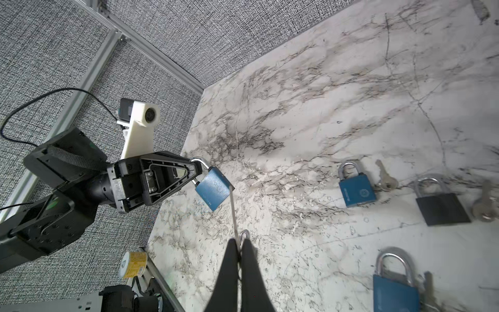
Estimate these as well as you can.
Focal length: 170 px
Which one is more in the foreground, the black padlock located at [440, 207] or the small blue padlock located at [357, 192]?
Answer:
The black padlock.
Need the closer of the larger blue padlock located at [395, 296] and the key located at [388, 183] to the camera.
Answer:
The larger blue padlock.
